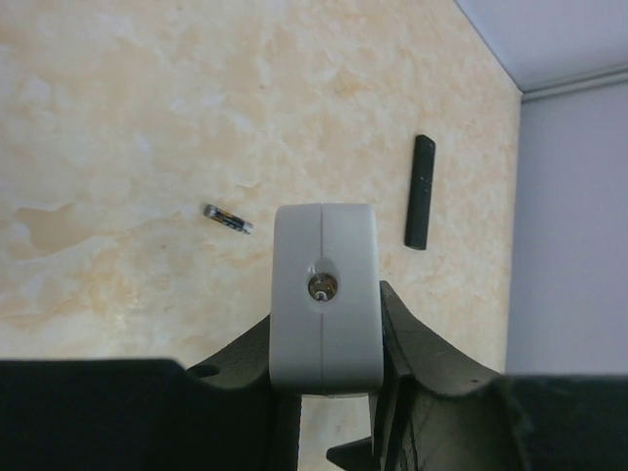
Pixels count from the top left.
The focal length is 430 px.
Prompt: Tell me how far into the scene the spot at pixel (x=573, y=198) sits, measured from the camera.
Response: 81 cm

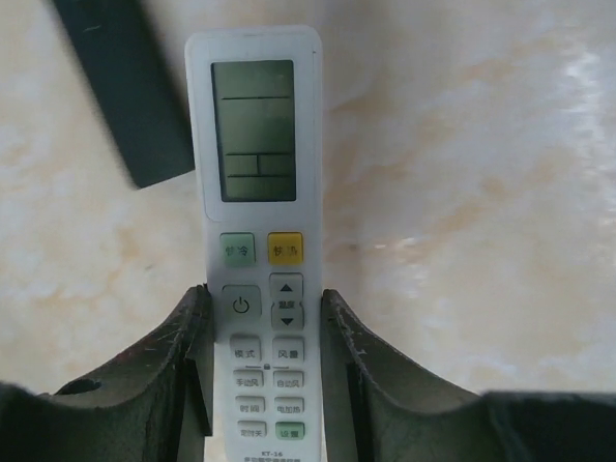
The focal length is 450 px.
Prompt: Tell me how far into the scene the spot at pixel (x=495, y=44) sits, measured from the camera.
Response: 15 cm

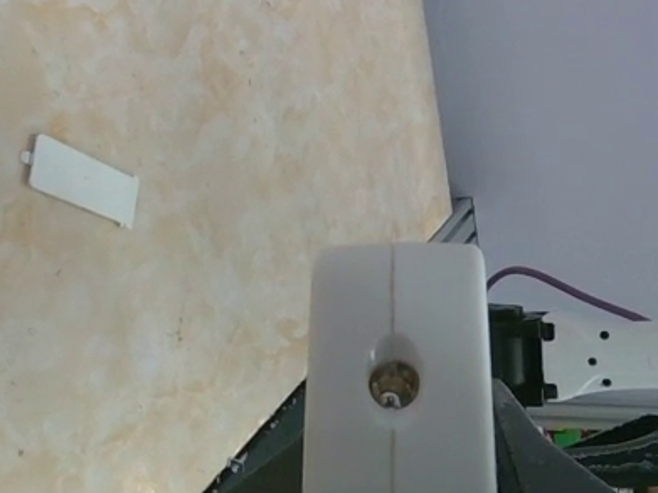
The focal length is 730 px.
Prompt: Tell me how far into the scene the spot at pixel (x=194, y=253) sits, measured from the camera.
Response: 42 cm

